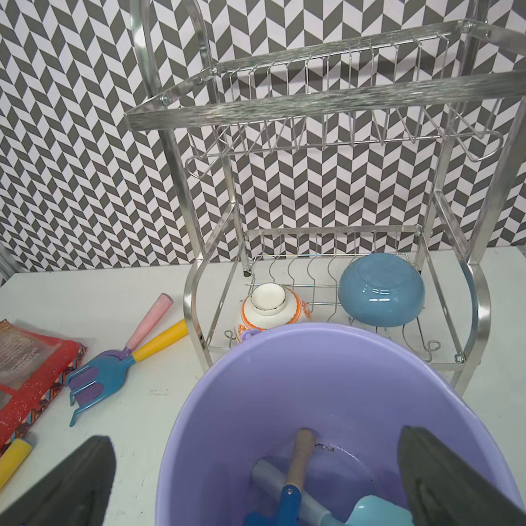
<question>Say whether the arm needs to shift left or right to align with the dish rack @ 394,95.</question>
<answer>right</answer>
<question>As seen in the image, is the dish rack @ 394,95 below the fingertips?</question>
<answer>no</answer>
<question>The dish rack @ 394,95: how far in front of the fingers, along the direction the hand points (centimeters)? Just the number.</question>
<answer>13.5</answer>
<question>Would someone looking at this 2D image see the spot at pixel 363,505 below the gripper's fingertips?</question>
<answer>yes</answer>
